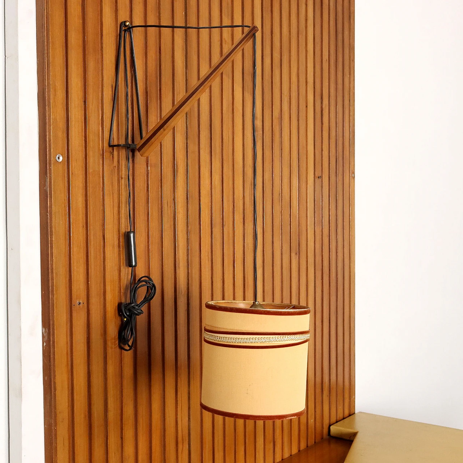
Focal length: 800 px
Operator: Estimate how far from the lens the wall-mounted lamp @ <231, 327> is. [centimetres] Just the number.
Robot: 166.7
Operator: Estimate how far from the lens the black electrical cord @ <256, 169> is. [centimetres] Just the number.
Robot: 196.1
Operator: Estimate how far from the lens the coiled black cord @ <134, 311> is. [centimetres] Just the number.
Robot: 173.4
